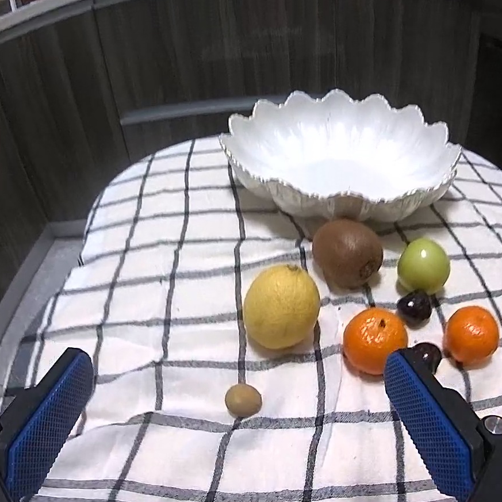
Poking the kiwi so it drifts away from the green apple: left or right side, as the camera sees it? right
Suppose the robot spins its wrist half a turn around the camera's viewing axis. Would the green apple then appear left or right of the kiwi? left
